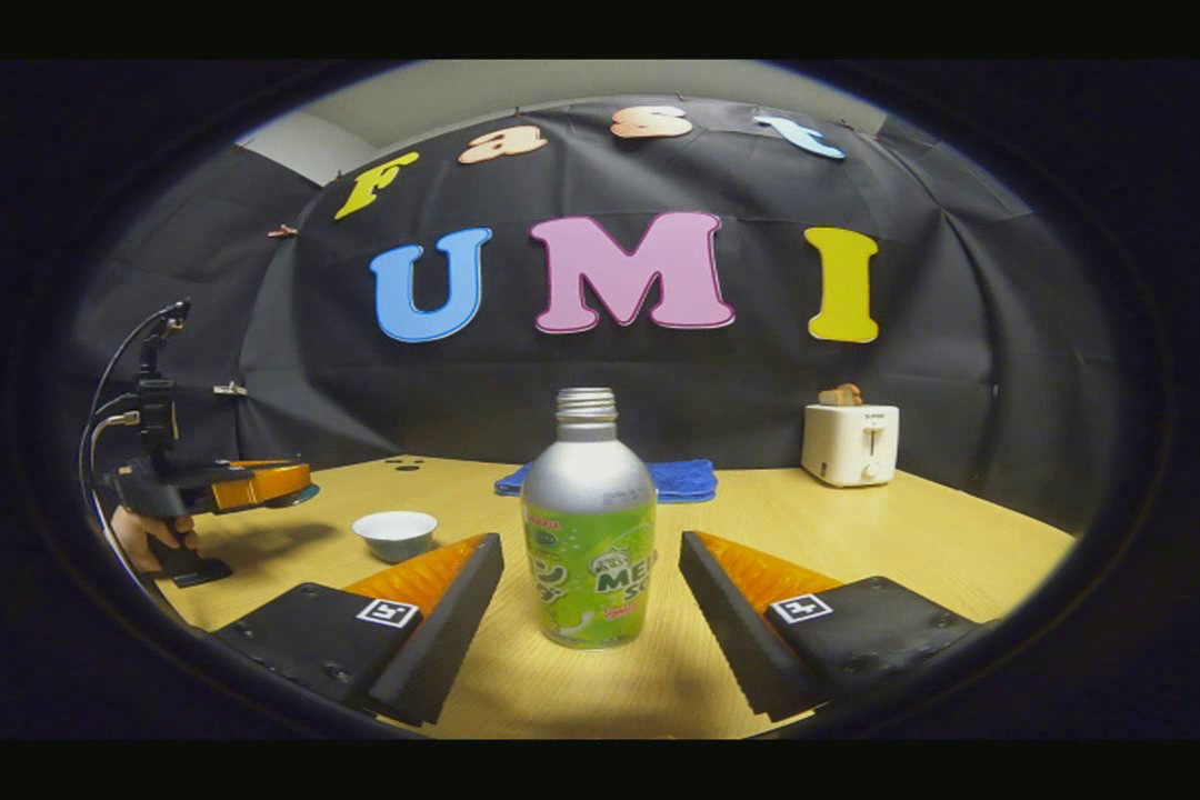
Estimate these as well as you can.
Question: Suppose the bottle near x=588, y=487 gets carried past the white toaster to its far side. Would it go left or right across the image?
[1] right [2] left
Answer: 1

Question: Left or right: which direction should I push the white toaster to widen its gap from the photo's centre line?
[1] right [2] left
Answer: 1

